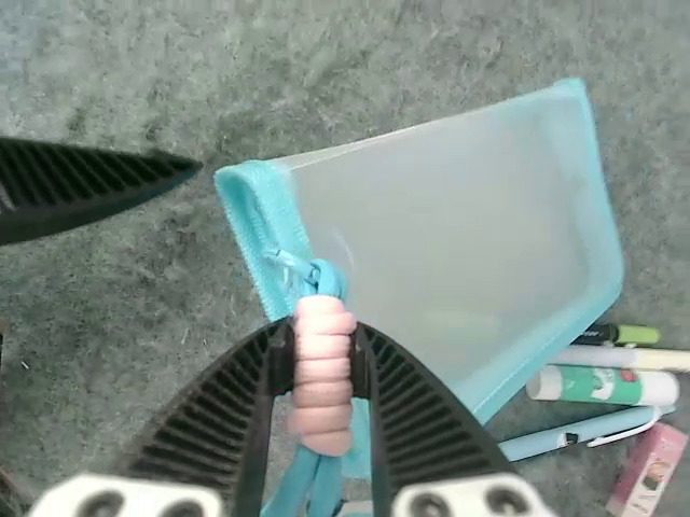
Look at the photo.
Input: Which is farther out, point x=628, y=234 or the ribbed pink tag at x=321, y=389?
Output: Looks like point x=628, y=234.
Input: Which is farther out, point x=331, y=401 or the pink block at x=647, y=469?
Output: Looks like the pink block at x=647, y=469.
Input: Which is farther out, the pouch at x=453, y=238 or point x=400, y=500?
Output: Looks like the pouch at x=453, y=238.
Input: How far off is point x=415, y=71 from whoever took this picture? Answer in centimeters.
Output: Around 28.6 cm.
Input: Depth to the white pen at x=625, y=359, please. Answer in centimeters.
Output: That's 28.6 cm.
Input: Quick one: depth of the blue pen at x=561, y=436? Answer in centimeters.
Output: The camera is 28.2 cm from the blue pen at x=561, y=436.
